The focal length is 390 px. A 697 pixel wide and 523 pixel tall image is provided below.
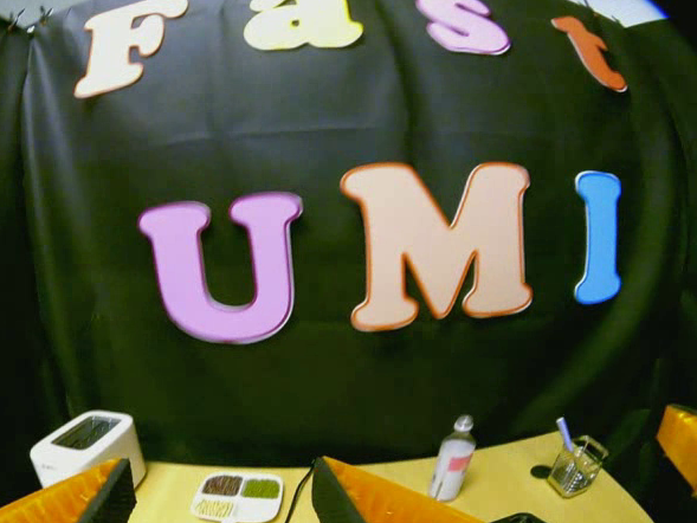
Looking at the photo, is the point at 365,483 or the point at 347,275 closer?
the point at 365,483

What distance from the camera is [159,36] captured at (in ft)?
1.952

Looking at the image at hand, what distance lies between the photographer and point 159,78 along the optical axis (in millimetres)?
595

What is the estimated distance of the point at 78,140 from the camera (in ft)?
1.946

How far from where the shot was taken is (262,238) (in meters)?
0.617

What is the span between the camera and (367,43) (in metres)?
0.613

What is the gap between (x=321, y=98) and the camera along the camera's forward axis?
610 mm

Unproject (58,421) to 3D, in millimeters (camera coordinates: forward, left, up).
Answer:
(590, 628, -414)

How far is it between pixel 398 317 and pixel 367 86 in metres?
0.456

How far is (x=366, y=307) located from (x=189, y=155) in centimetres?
42.8

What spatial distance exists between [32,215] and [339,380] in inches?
29.46

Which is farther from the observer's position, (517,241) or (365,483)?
(517,241)

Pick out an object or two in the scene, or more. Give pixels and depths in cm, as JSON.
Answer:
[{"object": "yellow worktop", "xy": [508, 488], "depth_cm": 56.8}]

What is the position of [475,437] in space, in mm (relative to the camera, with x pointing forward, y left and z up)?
(725, -311, -411)

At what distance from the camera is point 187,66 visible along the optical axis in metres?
0.598

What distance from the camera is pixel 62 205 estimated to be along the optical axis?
0.597 m

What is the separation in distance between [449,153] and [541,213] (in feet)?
0.726
